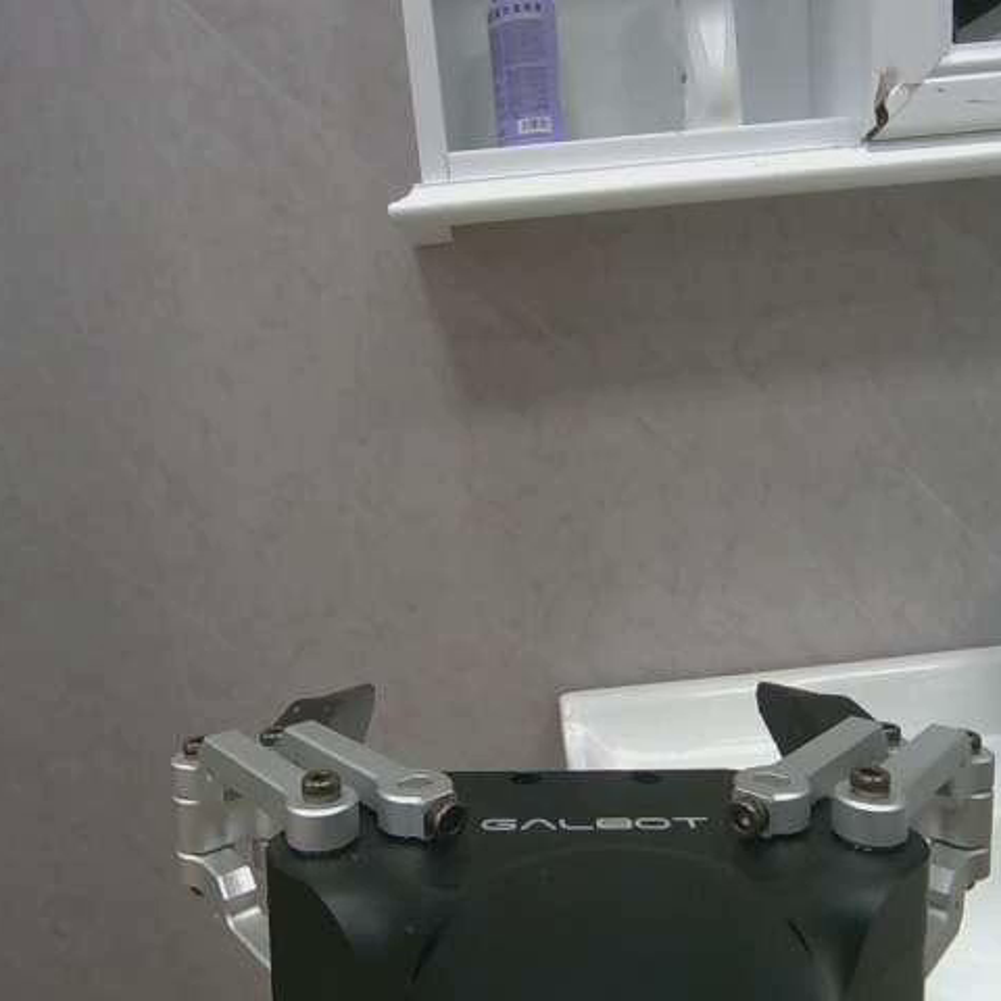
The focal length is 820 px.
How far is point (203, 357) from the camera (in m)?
0.625
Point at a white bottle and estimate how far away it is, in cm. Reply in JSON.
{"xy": [710, 51], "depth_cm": 51.1}
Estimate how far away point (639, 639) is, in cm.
68.1
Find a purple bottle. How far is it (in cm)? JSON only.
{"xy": [524, 65], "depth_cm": 51.3}
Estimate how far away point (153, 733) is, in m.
0.687
